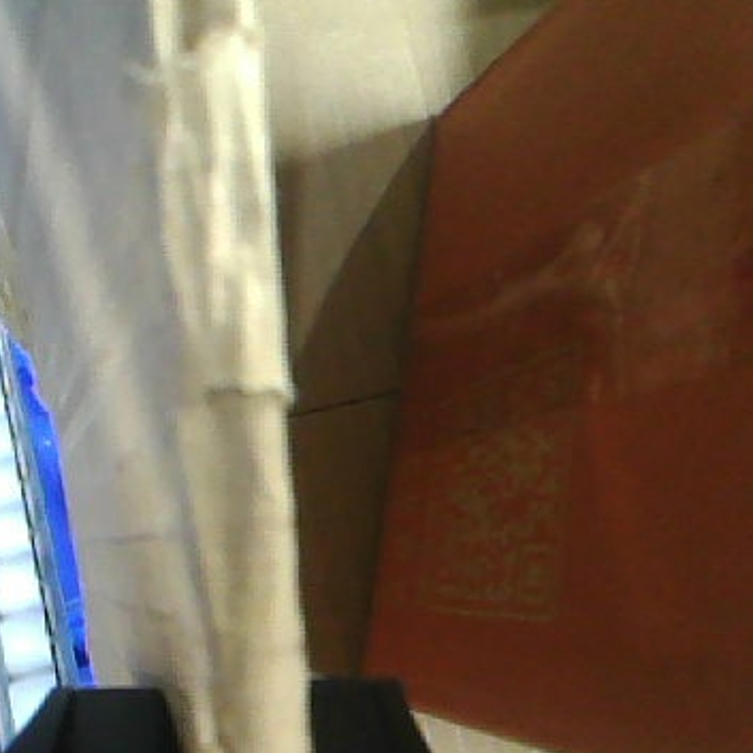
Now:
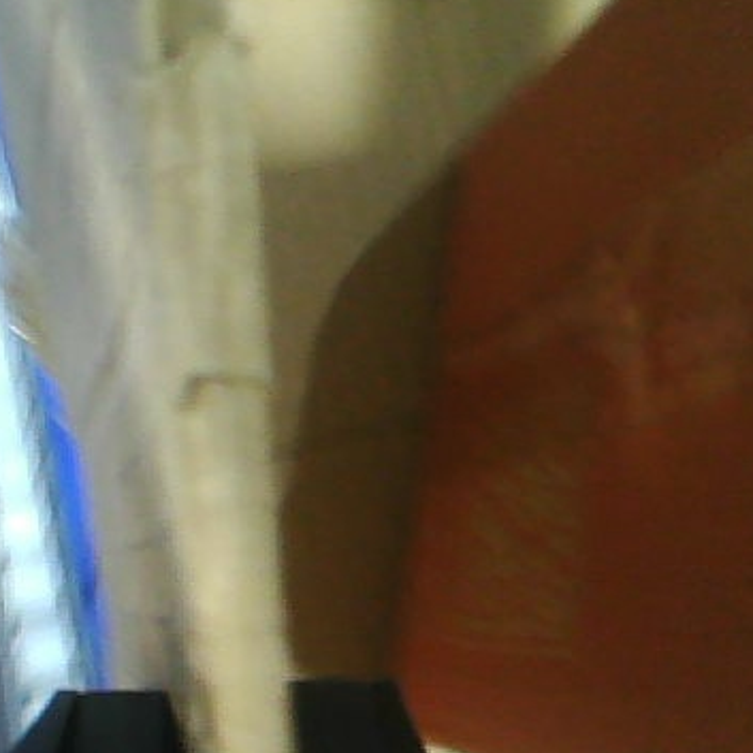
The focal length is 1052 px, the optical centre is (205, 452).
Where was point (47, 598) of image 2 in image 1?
[45, 653]
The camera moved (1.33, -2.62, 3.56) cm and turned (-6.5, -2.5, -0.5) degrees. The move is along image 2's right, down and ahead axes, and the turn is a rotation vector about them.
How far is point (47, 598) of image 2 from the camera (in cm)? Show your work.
Match in image 1: (45, 653)
Lens distortion: small
With the camera's turn undone = (45, 653) rotated by (6.5, 2.5, 0.5) degrees = (93, 529)
Shift in y = 529 - 598 = -69 px
Pixels from centre = 529 - 452 = 77 px
Depth = (focal length * move down - pixels from centre * move ahead) / shift = (1052 * (-2.62) - 77 * 3.56) / (-69) = (-2756.24 - 274.12) / (-69) = -3030.36 / (-69) = 43.9 cm
